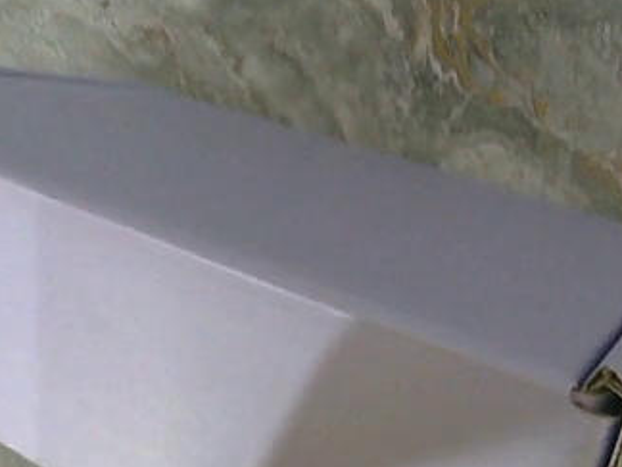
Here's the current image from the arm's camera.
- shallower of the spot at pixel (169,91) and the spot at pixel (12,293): spot at pixel (12,293)
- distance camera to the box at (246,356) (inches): 3.8
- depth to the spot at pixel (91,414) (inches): 4.5
